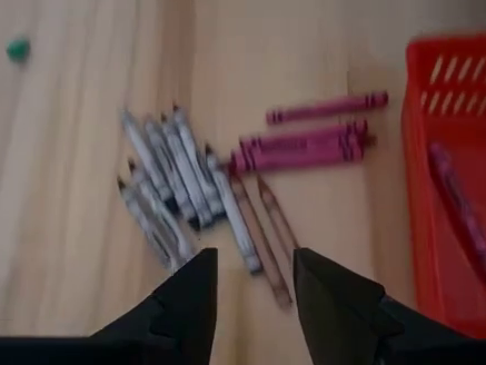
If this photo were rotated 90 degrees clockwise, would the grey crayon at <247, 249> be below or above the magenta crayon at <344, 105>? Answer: above
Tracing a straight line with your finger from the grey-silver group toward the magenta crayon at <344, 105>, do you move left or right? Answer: right
